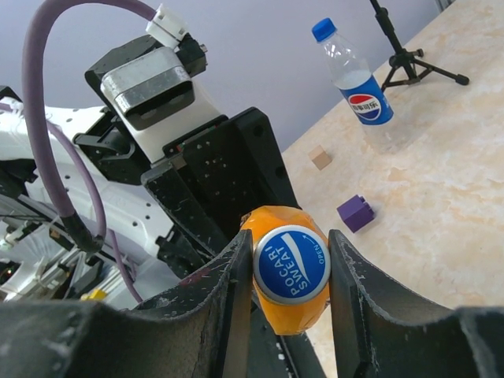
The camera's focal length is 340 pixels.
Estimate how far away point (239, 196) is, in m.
0.244
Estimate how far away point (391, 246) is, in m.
0.450
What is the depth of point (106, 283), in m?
0.899
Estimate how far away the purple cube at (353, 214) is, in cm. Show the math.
Actual span ≈ 4.2 cm
Endpoints: (343, 222), (368, 204)
Apparent span = √((368 − 343)² + (222 − 204)²) = 31 px
Depth = focal length × actual span ÷ apparent span = 340 × 4.2 ÷ 31 = 46.1 cm
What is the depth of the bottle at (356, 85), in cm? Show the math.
Actual span ≈ 5.1 cm
Endpoints: (341, 94), (372, 76)
Apparent span = √((372 − 341)² + (94 − 76)²) = 36 px
Depth = focal length × actual span ÷ apparent span = 340 × 5.1 ÷ 36 = 48.2 cm
